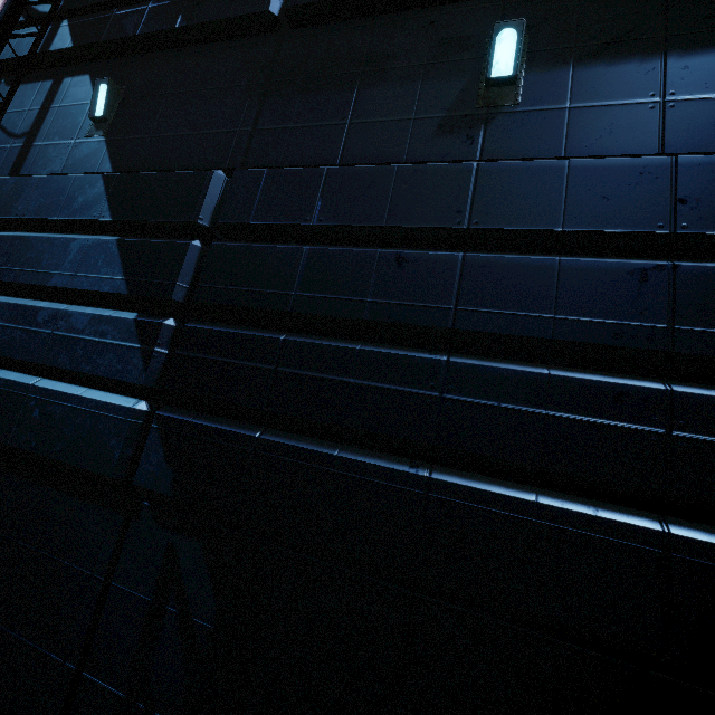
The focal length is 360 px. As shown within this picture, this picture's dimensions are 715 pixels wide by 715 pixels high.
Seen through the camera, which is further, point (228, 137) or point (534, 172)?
point (228, 137)

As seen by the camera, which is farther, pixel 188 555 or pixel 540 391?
pixel 188 555

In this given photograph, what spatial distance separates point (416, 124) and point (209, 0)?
401 cm

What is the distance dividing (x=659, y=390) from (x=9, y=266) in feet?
23.7

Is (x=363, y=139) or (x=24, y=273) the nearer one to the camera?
(x=363, y=139)

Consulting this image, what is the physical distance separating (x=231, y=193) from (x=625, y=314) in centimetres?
396

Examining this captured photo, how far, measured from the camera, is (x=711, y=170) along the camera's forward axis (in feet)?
9.01

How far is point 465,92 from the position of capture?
3.80m

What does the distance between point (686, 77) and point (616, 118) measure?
26.2 inches

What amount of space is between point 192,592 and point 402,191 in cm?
414

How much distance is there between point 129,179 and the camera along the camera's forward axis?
4.56m

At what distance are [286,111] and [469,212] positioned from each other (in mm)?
2868

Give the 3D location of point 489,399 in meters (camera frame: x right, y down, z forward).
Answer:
(1.01, 0.32, 2.73)

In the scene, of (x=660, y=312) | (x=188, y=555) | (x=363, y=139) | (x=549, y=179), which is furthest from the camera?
(x=363, y=139)

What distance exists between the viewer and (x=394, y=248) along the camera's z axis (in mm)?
3377

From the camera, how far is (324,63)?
14.7 ft

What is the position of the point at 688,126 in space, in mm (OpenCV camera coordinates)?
(2863, -1994, 3090)

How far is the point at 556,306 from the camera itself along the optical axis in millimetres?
2783

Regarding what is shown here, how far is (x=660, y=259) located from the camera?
9.00 feet

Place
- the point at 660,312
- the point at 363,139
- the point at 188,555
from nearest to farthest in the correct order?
1. the point at 660,312
2. the point at 188,555
3. the point at 363,139

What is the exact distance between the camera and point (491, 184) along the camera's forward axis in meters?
3.20

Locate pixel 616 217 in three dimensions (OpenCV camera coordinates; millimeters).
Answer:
(2056, -1115, 2842)

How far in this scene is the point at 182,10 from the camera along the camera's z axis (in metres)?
5.25
